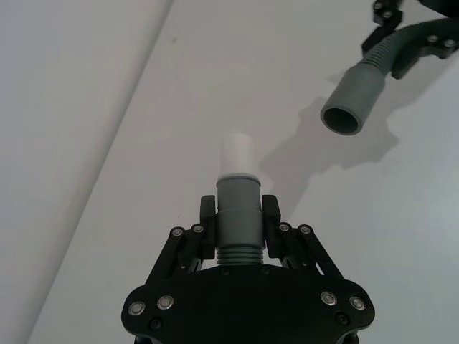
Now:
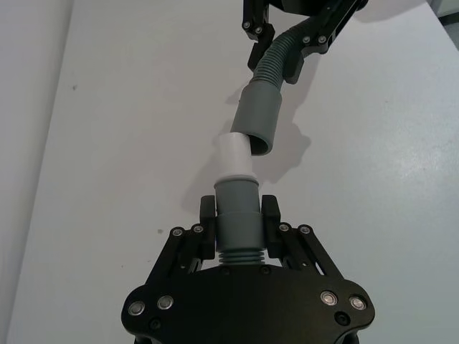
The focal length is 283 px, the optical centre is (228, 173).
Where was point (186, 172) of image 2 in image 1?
[263, 141]
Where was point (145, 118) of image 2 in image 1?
[235, 82]
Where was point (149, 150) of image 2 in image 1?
[232, 113]
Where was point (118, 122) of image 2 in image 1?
[208, 79]
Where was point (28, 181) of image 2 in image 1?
[119, 115]
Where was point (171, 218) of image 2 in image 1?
hidden
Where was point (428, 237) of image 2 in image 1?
out of view
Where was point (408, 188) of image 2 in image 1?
out of view
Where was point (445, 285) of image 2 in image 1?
out of view
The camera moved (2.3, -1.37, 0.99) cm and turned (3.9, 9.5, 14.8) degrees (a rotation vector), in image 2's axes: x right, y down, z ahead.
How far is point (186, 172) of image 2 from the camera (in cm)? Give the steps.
In image 1: (263, 141)
Lens distortion: small
Without the rotation = (263, 141) rotated by (-3.9, -9.5, -14.8) degrees = (210, 159)
Parallax in x = 210 - 186 = 24 px
Pixels from centre = 210 - 228 = -18 px
Depth = (focal length * move right - pixels from centre * move ahead) / parallax = (283 * 2.3 - (-18) * 0.99) / 24 = (650.9 - (-17.82)) / 24 = 668.72 / 24 = 27.9 cm
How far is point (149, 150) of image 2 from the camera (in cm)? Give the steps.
In image 1: (232, 113)
Lens distortion: small
Without the rotation = (232, 113) rotated by (-3.9, -9.5, -14.8) degrees = (172, 139)
Parallax in x = 172 - 149 = 23 px
Pixels from centre = 172 - 228 = -56 px
Depth = (focal length * move right - pixels from centre * move ahead) / parallax = (283 * 2.3 - (-56) * 0.99) / 23 = (650.9 - (-55.44)) / 23 = 706.34 / 23 = 30.7 cm
